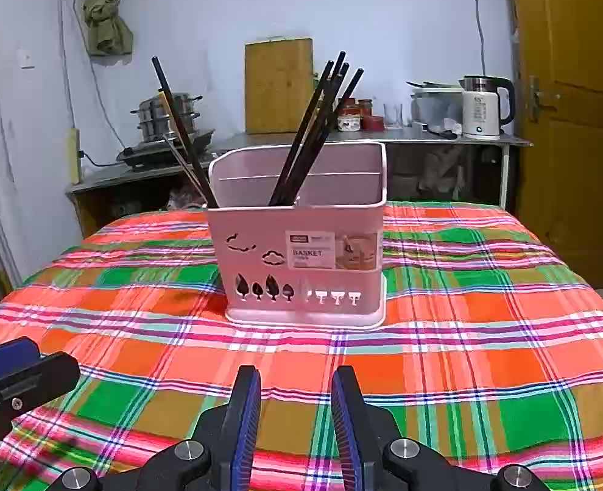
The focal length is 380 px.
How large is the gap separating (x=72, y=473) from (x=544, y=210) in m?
1.710

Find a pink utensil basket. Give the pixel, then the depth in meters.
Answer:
(302,265), 0.299 meters

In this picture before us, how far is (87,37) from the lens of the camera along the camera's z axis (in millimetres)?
1366

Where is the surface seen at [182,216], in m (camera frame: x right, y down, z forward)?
(-0.215, -0.054, 0.656)

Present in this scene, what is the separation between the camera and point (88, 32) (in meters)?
1.367

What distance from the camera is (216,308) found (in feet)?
1.165

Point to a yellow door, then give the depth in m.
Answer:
[576,76], 1.128 m

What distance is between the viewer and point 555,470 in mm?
149

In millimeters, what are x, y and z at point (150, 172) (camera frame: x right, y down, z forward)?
(-553, -277, 1294)

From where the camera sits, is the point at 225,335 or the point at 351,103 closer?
the point at 225,335

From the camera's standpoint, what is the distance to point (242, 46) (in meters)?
1.552

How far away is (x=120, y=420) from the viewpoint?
22.5 cm

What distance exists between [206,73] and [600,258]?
83.42 inches

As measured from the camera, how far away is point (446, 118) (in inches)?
55.30

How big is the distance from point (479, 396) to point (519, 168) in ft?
4.669

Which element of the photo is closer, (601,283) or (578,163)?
(578,163)

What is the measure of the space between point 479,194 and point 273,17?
123.5 cm

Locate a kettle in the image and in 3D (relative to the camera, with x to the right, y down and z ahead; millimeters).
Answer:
[485,107], at (648, -505, 1157)

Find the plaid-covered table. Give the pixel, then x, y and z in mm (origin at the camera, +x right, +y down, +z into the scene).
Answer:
(509, 363), at (156, 84, 238)

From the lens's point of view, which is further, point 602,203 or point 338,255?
point 602,203

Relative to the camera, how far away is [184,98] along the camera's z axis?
140.5 cm
